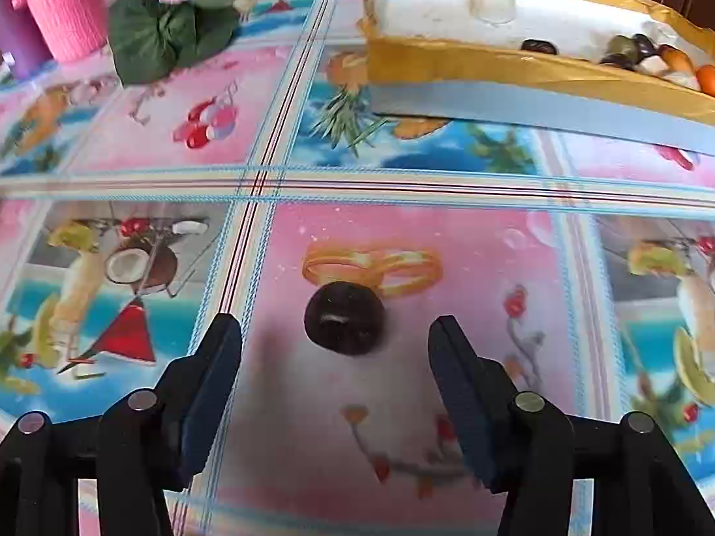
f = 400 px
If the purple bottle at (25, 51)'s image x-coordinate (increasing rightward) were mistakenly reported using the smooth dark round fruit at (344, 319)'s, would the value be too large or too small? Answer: too large
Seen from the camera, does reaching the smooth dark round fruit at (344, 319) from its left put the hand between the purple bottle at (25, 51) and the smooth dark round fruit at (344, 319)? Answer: yes
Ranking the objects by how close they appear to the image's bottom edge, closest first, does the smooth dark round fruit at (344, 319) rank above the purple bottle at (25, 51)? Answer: yes
